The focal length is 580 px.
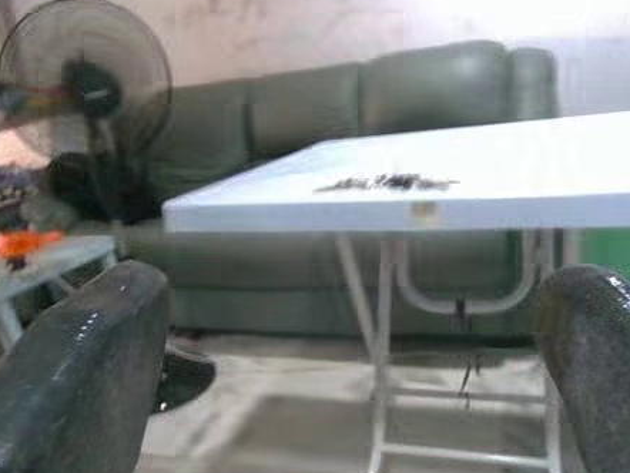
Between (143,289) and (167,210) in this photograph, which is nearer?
(143,289)

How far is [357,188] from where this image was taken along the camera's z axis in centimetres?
80.9

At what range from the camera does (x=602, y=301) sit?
0.277ft

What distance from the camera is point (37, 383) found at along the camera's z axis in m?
0.06

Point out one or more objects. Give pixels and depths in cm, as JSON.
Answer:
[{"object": "keys", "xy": [388, 184], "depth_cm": 80.8}]

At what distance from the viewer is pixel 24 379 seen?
0.06 meters

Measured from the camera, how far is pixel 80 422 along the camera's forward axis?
6.4 cm

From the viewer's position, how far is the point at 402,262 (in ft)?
3.89

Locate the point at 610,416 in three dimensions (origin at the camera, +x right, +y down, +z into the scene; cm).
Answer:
(4.2, 2.5, 8.0)

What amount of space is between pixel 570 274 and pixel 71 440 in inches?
3.12

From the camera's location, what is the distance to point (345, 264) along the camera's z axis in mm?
1060

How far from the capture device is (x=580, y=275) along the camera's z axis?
94 mm

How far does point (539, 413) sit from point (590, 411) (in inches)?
57.27

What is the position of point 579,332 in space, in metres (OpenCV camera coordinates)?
(0.041, 0.015, 0.088)

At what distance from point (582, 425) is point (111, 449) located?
0.228ft

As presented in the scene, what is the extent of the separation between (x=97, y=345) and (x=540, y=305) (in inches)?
2.94
